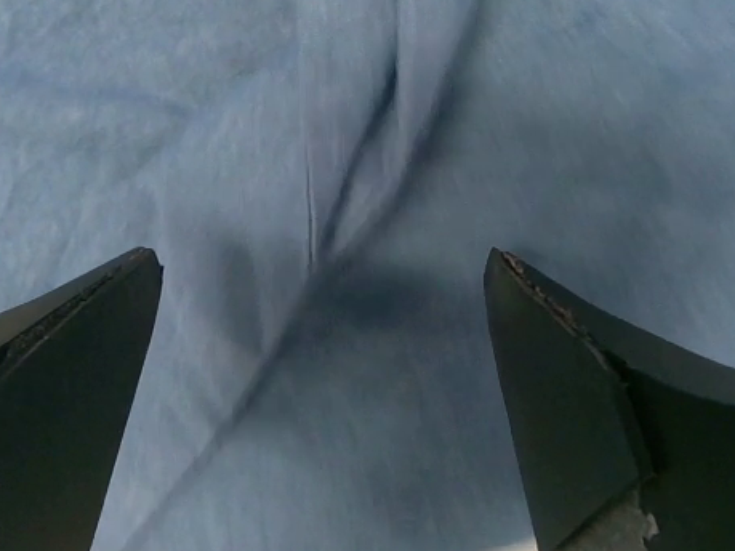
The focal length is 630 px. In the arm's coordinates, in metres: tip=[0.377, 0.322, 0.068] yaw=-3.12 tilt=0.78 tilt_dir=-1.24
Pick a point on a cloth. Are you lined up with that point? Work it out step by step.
Cloth: at (335, 50)
Spot straight below the gripper: (371, 229)
Error right in the image: about -0.010 m
Error up in the image: about 0.053 m
Image right, in the arm's axes = (cos(yaw), sin(yaw)) = (cos(-3.12), sin(-3.12)) = (-1.000, -0.022)
Image up, in the arm's axes = (-sin(yaw), cos(yaw)) = (0.022, -1.000)
Move = error right * image right + error up * image up = -0.010 * (-1.000, -0.022) + 0.053 * (0.022, -1.000) = (0.011, -0.053) m
Target = tip + move = (0.377, 0.322) + (0.011, -0.053) = (0.388, 0.269) m
Length of the move = sqrt(0.011^2 + (-0.053)^2) = 0.054 m
Lined up (within 0.02 m)? 0.054 >= 0.02, so no
